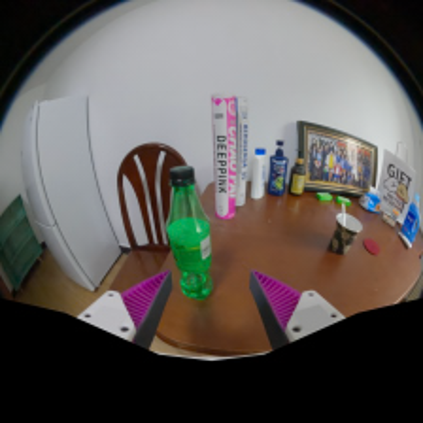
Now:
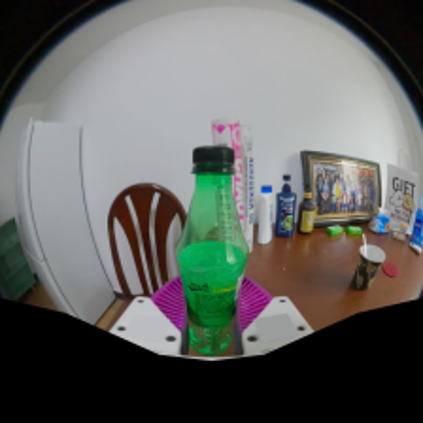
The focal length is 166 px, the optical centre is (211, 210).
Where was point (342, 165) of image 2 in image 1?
[338, 139]
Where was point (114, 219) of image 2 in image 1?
[123, 177]
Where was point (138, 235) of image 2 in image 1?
[146, 189]
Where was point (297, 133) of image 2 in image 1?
[295, 104]
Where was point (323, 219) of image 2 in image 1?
[314, 185]
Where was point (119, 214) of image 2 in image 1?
[128, 172]
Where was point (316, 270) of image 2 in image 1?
[297, 227]
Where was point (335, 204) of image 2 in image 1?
[327, 173]
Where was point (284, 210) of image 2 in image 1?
[275, 171]
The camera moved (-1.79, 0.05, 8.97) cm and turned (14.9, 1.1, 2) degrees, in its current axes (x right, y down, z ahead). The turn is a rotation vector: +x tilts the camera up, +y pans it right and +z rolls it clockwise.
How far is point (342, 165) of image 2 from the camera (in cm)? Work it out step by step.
Match in image 1: (338, 139)
Lens distortion: too large to triangulate
Estimated depth ≈ 61.2 cm
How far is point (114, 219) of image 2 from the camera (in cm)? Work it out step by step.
Match in image 1: (123, 177)
Lens distortion: too large to triangulate
Estimated depth ≈ 70.1 cm
